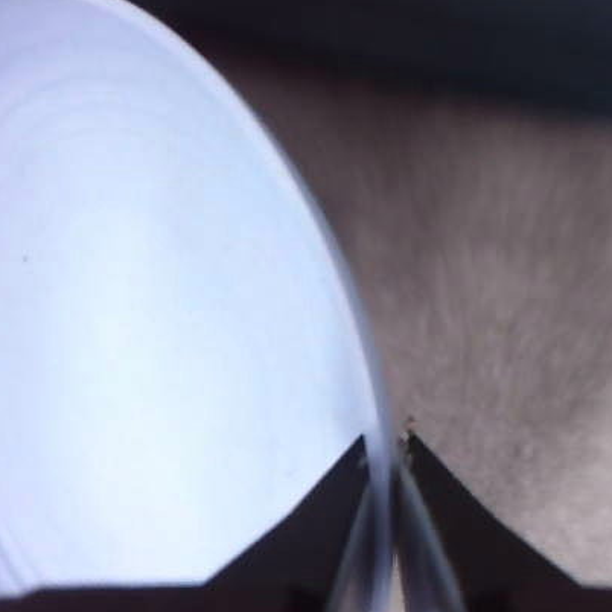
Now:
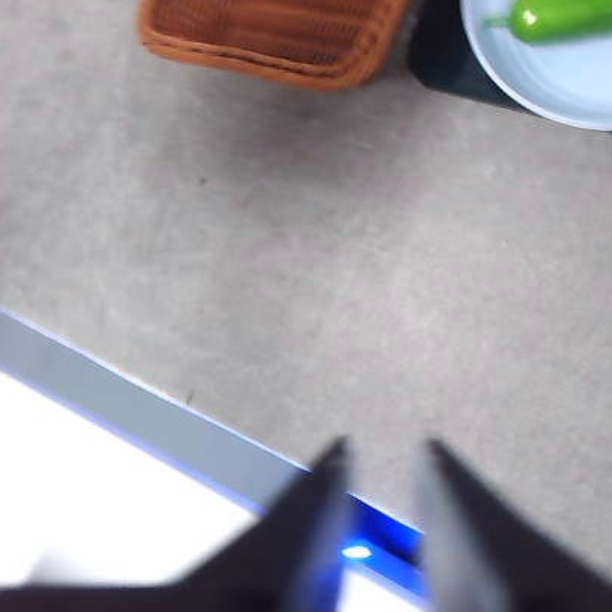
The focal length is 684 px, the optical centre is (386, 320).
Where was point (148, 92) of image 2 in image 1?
out of view
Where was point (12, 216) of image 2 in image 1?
out of view
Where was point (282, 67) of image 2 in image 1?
out of view
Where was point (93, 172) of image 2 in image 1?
out of view
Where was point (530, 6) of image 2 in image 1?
out of view
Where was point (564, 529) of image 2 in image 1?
out of view
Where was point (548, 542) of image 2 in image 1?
on the gripper
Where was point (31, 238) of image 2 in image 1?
out of view
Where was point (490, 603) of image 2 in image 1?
on the gripper
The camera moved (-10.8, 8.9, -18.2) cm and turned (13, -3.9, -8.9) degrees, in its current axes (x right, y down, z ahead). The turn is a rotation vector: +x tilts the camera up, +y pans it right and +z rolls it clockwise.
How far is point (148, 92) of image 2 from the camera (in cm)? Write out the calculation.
Match in image 1: out of view, so can't triangulate
Depth by eye ≈ 53.2 cm
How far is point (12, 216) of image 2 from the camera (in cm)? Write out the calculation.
Match in image 1: out of view, so can't triangulate
Depth by eye ≈ 56.3 cm
